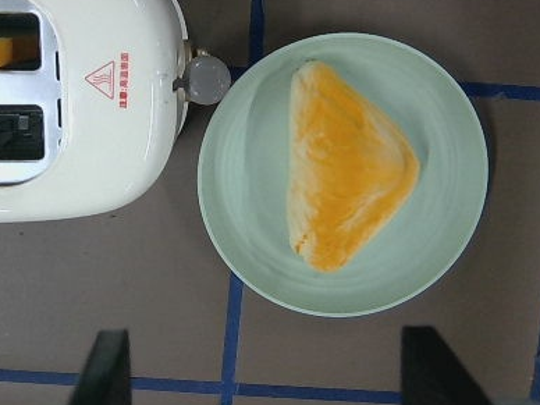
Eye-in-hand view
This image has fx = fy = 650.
What would it take, sideways and vertically, for the arm to point at the grey knob? (Unit: inches) Answer in a sentence.
Answer: The end effector points straight at the grey knob after shifting 0.6 inches left and 2.6 inches up.
How far forward is the grey knob, measured from the fingertips along where the gripper points? (Unit: inches) Answer in a sentence.
Answer: The grey knob lies ahead of the gripper tips, along the gripper axis, by 6.3 inches.
